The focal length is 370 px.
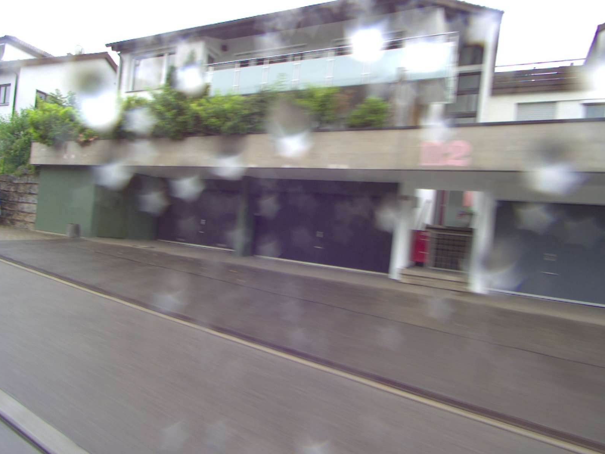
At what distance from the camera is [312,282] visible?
861 centimetres

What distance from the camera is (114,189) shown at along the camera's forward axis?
13611 millimetres

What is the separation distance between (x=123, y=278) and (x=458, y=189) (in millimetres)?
8550

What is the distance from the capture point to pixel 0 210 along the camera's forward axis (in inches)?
614

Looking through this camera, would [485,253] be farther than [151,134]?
No

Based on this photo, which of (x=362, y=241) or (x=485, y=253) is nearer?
(x=485, y=253)

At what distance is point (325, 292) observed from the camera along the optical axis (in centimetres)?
756

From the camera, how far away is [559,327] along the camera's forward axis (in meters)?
6.37

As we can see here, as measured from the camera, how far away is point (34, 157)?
14143 millimetres

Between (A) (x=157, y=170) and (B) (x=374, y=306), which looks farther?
(A) (x=157, y=170)

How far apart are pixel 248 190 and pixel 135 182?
207 inches

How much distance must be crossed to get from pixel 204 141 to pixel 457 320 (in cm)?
776

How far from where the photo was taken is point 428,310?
6785 mm

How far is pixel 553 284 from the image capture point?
868 centimetres

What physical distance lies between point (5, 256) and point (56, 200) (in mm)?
6187

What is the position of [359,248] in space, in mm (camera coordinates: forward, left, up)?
(10938, -1630, -613)

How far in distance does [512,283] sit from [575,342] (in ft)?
11.9

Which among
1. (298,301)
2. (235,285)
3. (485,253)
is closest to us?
(298,301)

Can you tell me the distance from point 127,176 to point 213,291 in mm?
9246

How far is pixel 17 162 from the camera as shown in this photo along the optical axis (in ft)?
56.3

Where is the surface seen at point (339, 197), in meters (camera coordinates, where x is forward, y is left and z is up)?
(11.31, -1.09, 0.85)

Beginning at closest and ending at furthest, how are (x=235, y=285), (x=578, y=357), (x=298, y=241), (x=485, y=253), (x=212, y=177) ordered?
(x=578, y=357) < (x=235, y=285) < (x=485, y=253) < (x=298, y=241) < (x=212, y=177)

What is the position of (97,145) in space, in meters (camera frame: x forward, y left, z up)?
(12.50, 7.05, 2.71)
